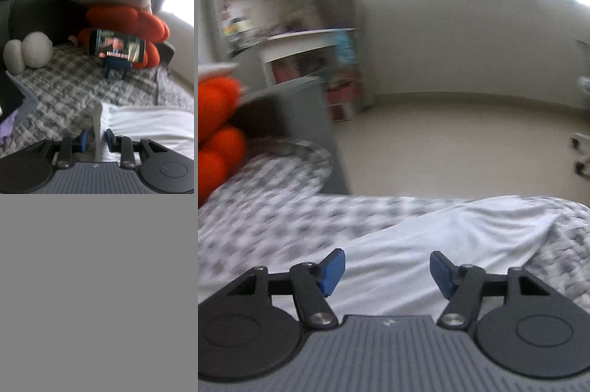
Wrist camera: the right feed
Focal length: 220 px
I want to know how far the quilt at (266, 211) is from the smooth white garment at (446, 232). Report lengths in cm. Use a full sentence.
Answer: The Euclidean distance from the quilt at (266, 211) to the smooth white garment at (446, 232) measures 25 centimeters.
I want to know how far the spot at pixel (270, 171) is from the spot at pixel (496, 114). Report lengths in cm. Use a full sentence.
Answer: The Euclidean distance from the spot at pixel (270, 171) to the spot at pixel (496, 114) measures 153 centimeters.
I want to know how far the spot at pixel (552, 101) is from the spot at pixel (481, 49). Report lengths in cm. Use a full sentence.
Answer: The Euclidean distance from the spot at pixel (552, 101) to the spot at pixel (481, 49) measures 75 centimeters.
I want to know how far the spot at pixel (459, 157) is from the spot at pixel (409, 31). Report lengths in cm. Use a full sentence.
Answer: The Euclidean distance from the spot at pixel (459, 157) to the spot at pixel (409, 31) measures 117 centimeters.
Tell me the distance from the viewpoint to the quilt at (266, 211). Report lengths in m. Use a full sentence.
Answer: The z-distance from the camera to the quilt at (266, 211) is 0.28 meters.
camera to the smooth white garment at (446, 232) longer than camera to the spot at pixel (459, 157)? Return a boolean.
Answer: False
